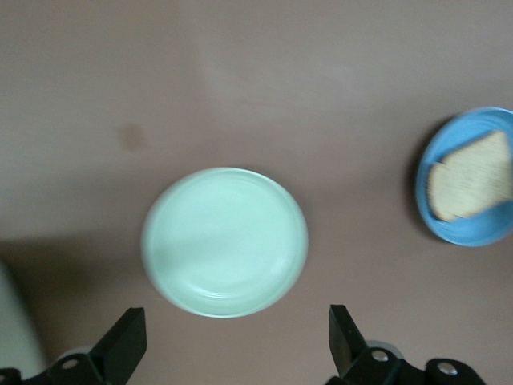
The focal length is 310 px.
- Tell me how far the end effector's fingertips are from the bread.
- roughly 427 millimetres
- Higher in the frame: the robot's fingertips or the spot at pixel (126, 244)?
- the spot at pixel (126, 244)
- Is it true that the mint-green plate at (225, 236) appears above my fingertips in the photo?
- yes
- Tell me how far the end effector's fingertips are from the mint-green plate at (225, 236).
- roughly 245 millimetres
